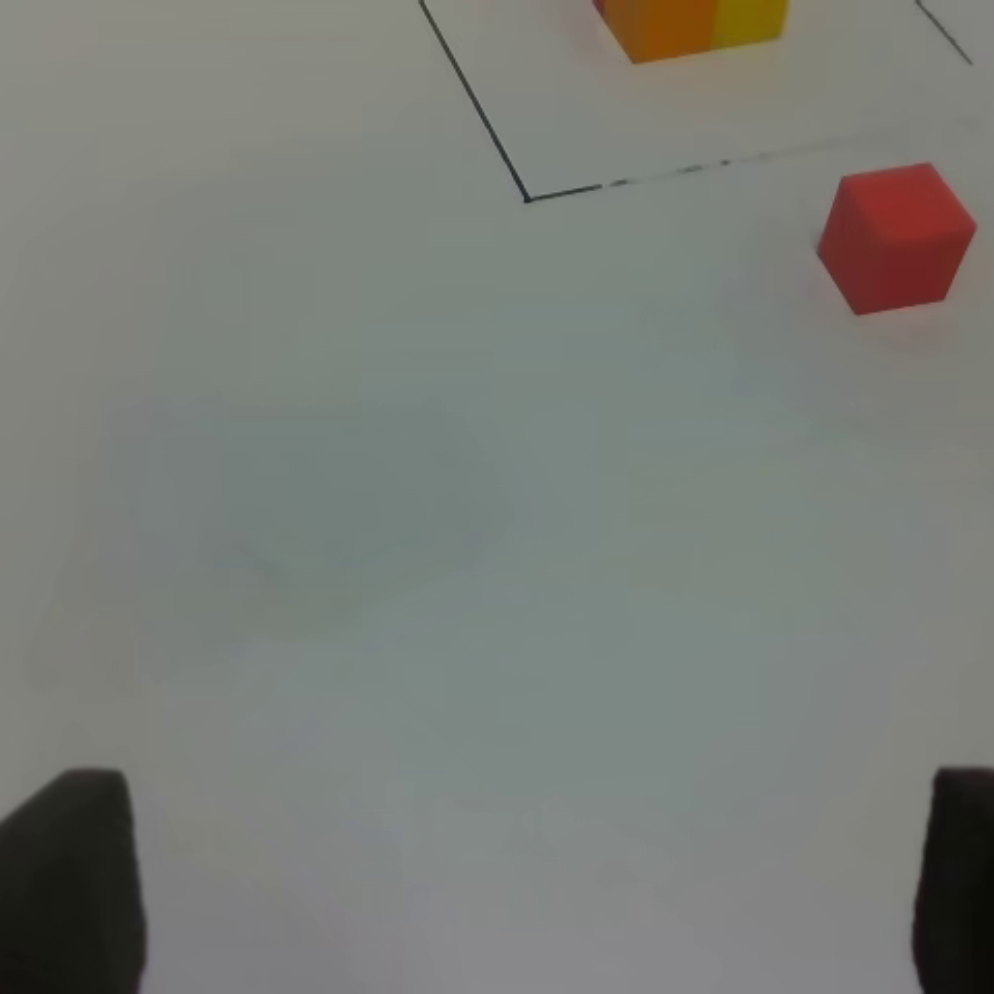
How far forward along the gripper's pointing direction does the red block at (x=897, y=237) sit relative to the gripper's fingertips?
37.0 cm
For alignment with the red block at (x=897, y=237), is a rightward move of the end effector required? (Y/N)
Y
